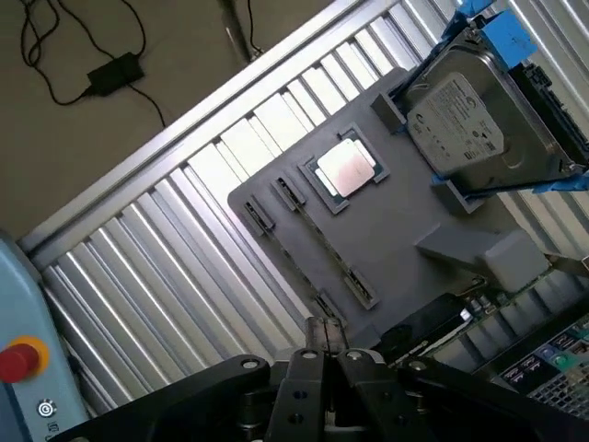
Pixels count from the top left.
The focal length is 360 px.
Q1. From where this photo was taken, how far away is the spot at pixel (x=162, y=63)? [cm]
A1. Around 117.1cm.

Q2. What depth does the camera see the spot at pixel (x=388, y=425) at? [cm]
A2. 7.2cm or so.

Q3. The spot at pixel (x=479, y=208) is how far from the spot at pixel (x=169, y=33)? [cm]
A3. I'd say 117.8cm.

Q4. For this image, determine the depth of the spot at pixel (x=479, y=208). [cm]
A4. Around 33.7cm.

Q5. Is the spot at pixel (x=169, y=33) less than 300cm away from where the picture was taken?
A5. Yes.

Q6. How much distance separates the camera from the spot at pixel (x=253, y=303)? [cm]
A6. It's roughly 35.0cm from the lens.

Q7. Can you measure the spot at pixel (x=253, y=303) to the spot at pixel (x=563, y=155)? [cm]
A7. About 26.7cm apart.

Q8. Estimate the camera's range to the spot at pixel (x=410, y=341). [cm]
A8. The depth is 27.5cm.

